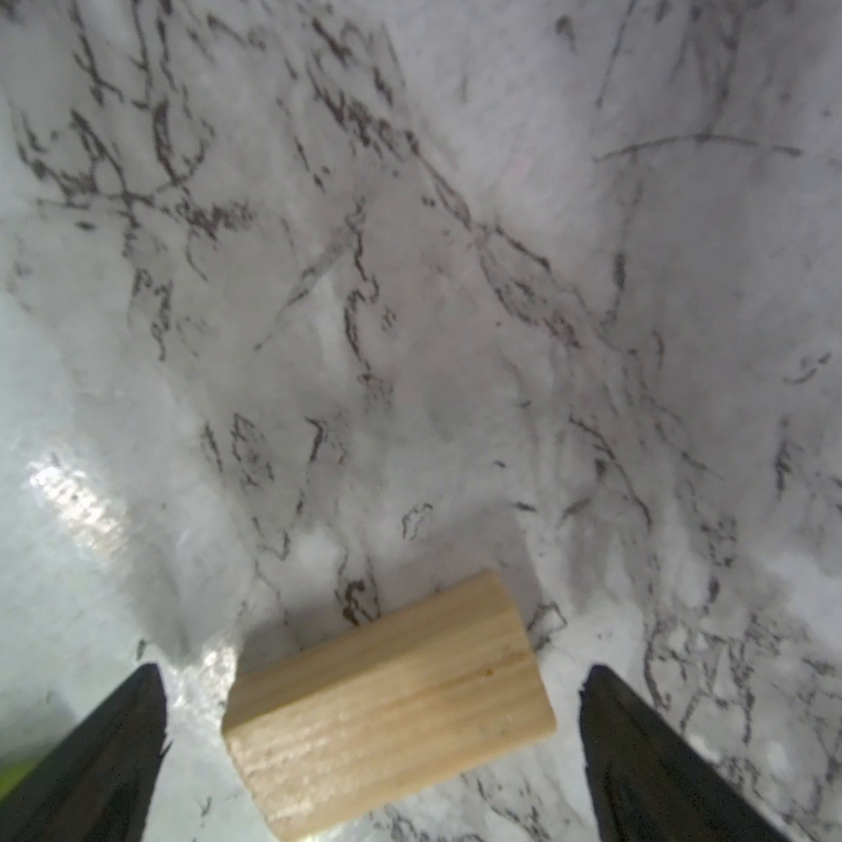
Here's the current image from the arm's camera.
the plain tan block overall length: 6.0 cm
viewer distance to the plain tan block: 9.4 cm
